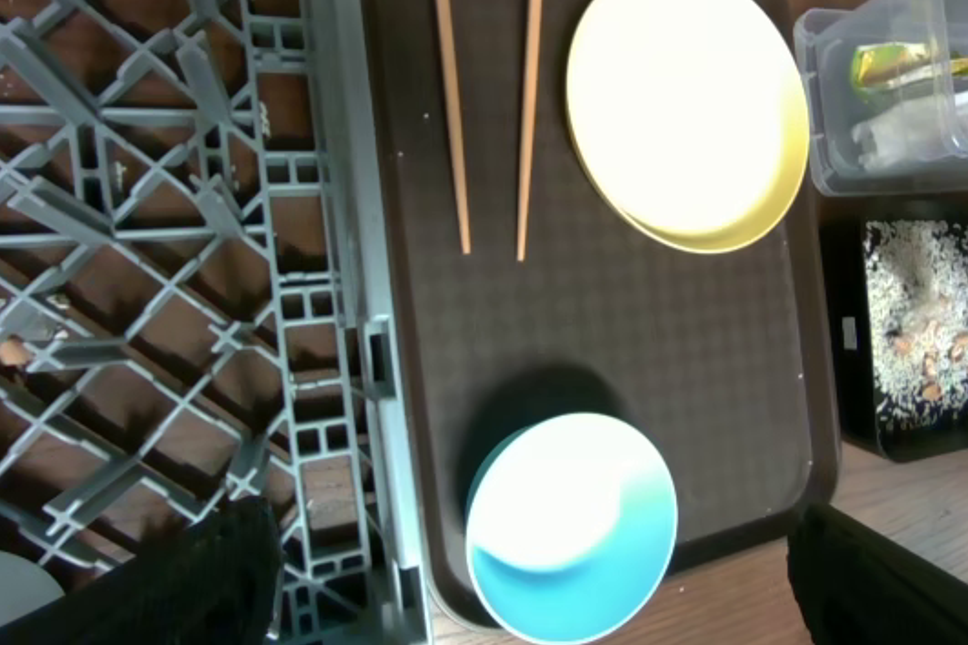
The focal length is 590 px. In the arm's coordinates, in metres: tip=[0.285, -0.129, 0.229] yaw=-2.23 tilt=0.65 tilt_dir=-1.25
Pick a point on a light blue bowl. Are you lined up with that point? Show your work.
Light blue bowl: pixel (569, 529)
Spot straight below the gripper: (388, 432)
Error right in the image ≈ 0.123 m
Error up in the image ≈ -0.072 m
Image right, in the arm's axes = (cos(yaw), sin(yaw)) = (cos(-2.23), sin(-2.23)) = (-0.612, -0.790)
Image up, in the arm's axes = (-sin(yaw), cos(yaw)) = (0.790, -0.612)
Move = error right × image right + error up × image up = 0.123 × (-0.612, -0.790) + (-0.072) × (0.790, -0.612) = (-0.132, -0.053) m
Goal = tip + move = (0.285, -0.129) + (-0.132, -0.053) = (0.153, -0.182) m
Length of the move = √((-0.132)² + (-0.053)²) = 0.142 m
Lined up (within 0.02 m)? 0.142 ≥ 0.02, so no
